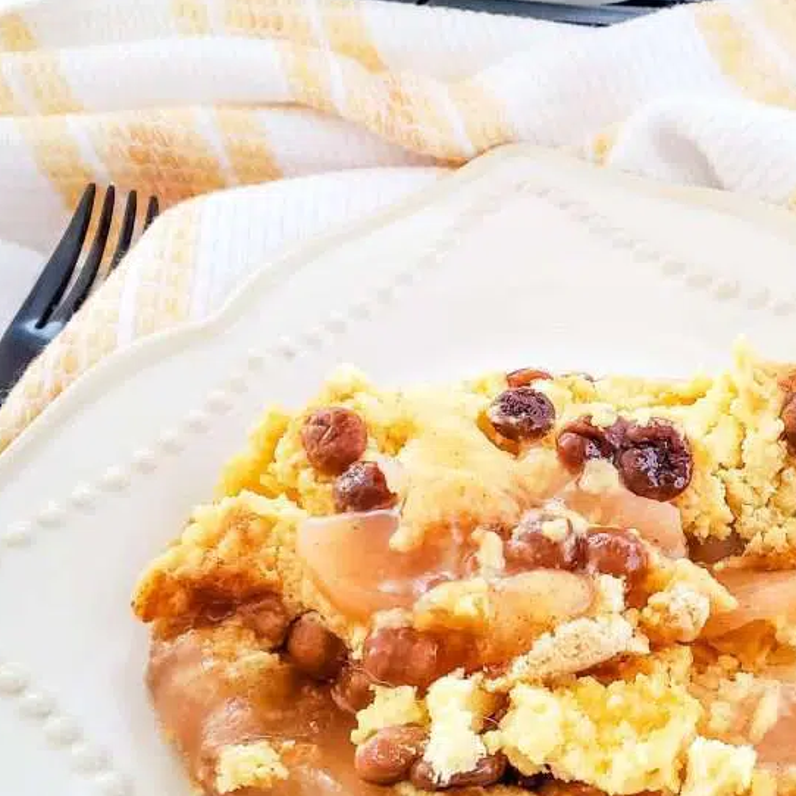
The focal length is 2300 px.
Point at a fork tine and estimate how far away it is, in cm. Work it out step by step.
Location: (59, 262)
Endpoints: (31, 319), (94, 185)
Apparent size = sqrt((94 - 31)**2 + (319 - 185)**2) = 148 px
Actual size ~ 3.0 cm
Distance = focal length * actual size / apparent size = 2300 * 3.0 / 148 = 46.6 cm
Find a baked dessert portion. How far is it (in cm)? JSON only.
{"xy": [574, 666], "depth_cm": 34.0}
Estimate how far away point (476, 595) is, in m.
0.345
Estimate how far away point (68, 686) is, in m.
0.361
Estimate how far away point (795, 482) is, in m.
0.374
